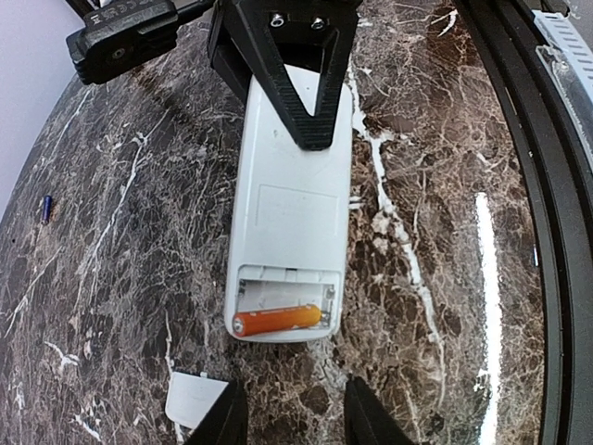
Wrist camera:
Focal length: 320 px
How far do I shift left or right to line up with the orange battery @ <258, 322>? 1.5 cm to the left
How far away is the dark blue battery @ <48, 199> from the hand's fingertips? 40.7 cm
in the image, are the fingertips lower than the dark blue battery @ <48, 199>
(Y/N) Y
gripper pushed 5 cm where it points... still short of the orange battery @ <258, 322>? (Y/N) N
